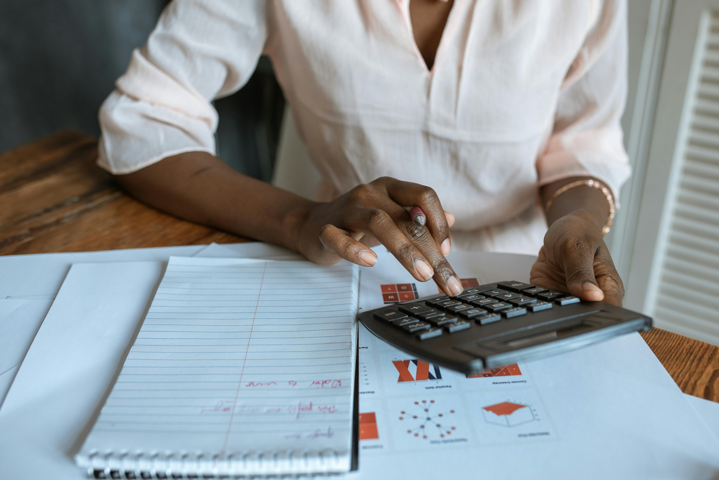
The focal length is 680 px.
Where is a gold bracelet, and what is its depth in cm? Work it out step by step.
Pixel: (594, 186)
Edges: (557, 190), (616, 209)
Apparent span = √((616 - 557)² + (209 - 190)²) = 62 px
Actual span ≈ 5.7 cm
Distance = focal length × actual span / apparent span = 680 × 5.7 / 62 = 62.5 cm
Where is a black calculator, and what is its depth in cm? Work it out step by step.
Pixel: (497, 326)
Edges: (368, 328), (651, 319)
Apparent span = √((651 - 368)² + (328 - 319)²) = 283 px
Actual span ≈ 15.4 cm
Distance = focal length × actual span / apparent span = 680 × 15.4 / 283 = 37.0 cm
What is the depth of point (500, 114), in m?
0.608
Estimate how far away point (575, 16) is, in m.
0.595
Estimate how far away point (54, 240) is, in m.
0.540
